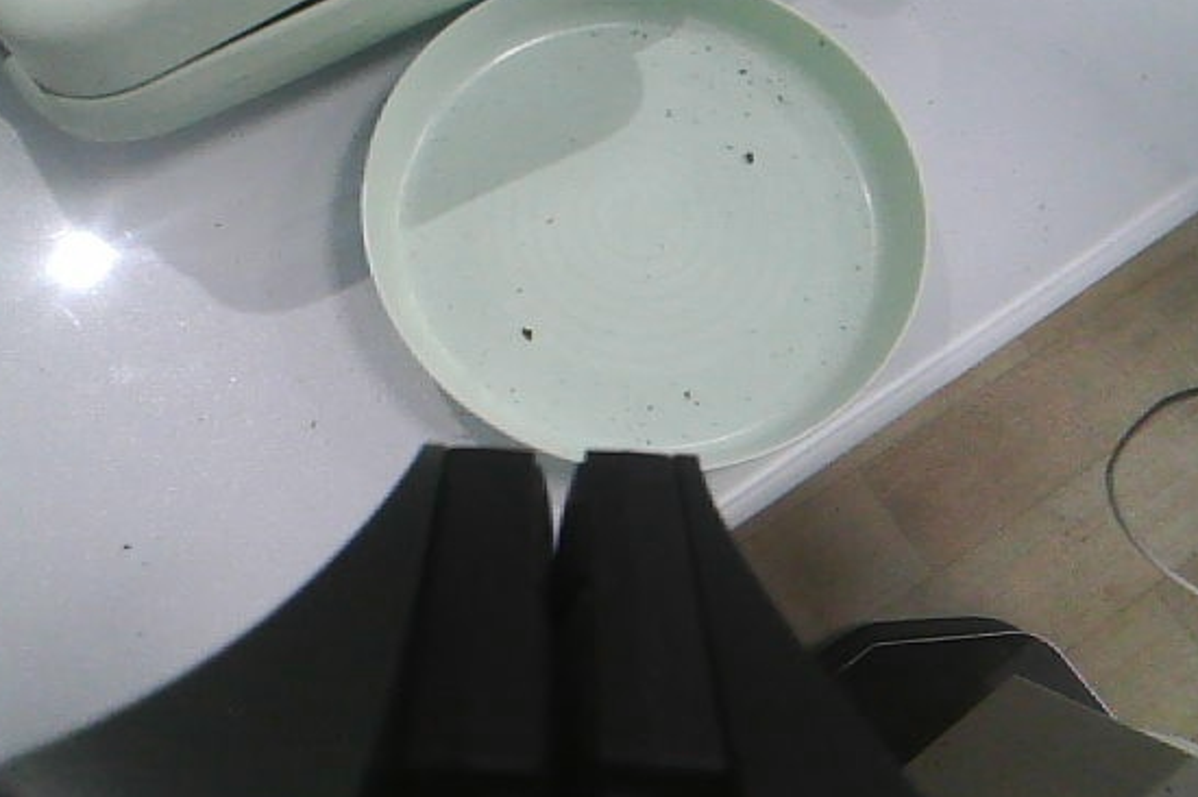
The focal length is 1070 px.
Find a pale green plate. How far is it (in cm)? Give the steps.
Location: (643, 223)
Endpoints: (364, 201), (925, 228)
Size in pixels = √((925 - 364)² + (228 - 201)²) = 562 px
Real size ≈ 18.7 cm
Depth = focal length × real size / size in pixels = 1070 × 18.7 / 562 = 35.6 cm
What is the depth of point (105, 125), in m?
0.321
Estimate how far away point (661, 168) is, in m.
0.380
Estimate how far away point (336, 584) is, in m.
0.086
